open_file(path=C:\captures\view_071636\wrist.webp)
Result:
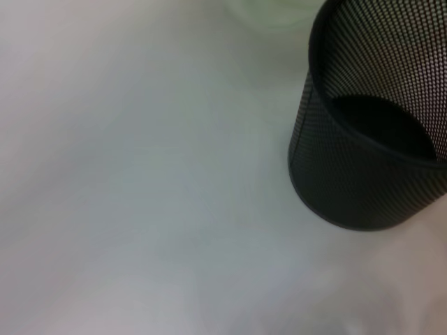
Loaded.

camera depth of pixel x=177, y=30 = 0.28 m
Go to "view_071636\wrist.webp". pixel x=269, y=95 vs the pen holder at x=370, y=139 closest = the pen holder at x=370, y=139
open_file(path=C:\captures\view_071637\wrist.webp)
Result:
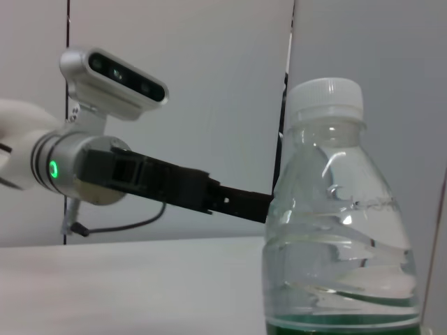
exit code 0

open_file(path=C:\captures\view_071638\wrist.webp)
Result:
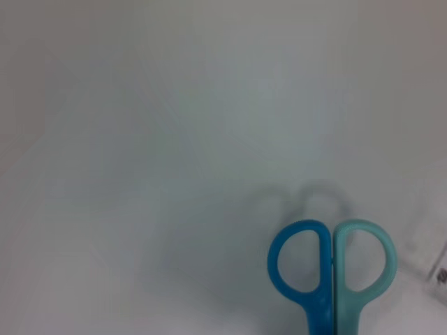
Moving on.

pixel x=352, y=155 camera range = 0.20 m
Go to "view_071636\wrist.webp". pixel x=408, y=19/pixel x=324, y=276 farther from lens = pixel x=324, y=276
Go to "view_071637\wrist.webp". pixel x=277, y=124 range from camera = 0.85 m
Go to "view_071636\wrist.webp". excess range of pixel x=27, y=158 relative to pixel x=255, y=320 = 0.04 m
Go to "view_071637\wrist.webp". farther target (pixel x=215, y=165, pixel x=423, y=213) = pixel x=215, y=165
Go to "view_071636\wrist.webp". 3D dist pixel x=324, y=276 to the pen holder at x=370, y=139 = 0.10 m
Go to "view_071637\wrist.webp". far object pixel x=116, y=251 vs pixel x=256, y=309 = pixel x=116, y=251
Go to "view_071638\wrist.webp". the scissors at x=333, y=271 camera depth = 0.19 m
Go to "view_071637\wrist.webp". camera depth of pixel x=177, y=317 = 0.54 m
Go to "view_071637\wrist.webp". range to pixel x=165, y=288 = 0.61 m
